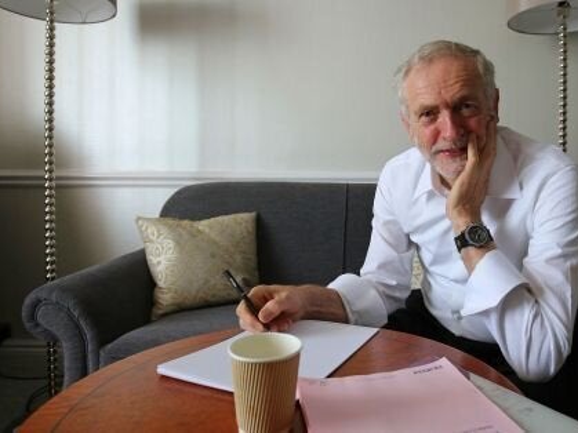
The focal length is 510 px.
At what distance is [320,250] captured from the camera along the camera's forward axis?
186 centimetres

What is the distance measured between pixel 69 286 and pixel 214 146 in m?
0.99

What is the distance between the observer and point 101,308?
141 centimetres

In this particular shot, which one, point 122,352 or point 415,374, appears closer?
point 415,374

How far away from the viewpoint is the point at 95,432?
1.92ft

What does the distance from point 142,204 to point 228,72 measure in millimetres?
669

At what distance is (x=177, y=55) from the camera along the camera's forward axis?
7.22 ft

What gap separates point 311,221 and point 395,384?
1263mm

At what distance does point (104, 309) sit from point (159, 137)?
100 cm

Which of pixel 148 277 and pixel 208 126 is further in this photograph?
pixel 208 126

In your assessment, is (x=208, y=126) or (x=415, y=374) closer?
(x=415, y=374)

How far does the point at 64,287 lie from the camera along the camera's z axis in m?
1.36

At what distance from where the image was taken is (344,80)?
6.99 feet

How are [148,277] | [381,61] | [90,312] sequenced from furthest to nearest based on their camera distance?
[381,61], [148,277], [90,312]

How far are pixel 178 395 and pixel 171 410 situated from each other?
4cm

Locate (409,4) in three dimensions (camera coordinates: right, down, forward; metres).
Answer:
(0.49, -0.87, 2.08)

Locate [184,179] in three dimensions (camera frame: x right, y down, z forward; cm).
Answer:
(-44, -15, 222)

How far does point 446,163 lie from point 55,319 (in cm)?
103

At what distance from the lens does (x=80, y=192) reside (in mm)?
2278

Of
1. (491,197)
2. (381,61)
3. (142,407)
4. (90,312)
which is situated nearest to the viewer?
(142,407)

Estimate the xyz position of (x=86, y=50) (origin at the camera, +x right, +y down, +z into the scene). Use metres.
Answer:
(-0.84, -0.70, 2.24)

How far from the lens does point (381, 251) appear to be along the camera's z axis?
123 cm

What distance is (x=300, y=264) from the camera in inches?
73.6
